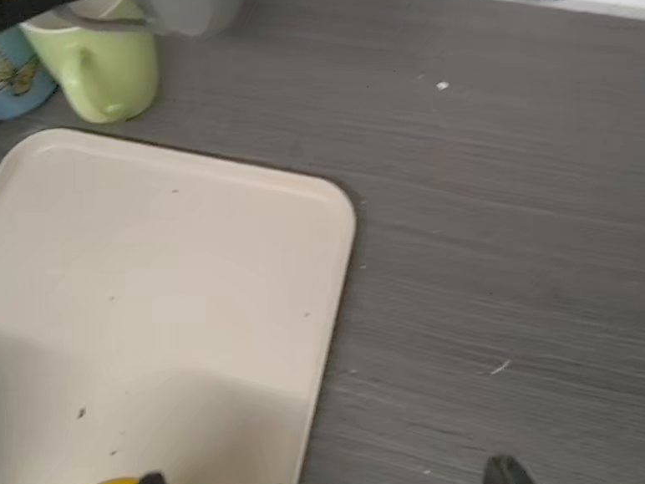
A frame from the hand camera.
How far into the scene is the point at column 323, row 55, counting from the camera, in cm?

Looks like 46.9 cm.

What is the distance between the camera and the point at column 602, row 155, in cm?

Roughly 40.9 cm.

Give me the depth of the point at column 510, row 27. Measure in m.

0.471 m, roughly.

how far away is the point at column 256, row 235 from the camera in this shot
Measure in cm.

Roughly 39.4 cm.

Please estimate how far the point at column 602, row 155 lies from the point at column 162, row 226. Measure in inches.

Around 12.8 in, point to point.

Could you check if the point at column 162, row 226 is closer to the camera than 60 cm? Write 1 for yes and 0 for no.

1

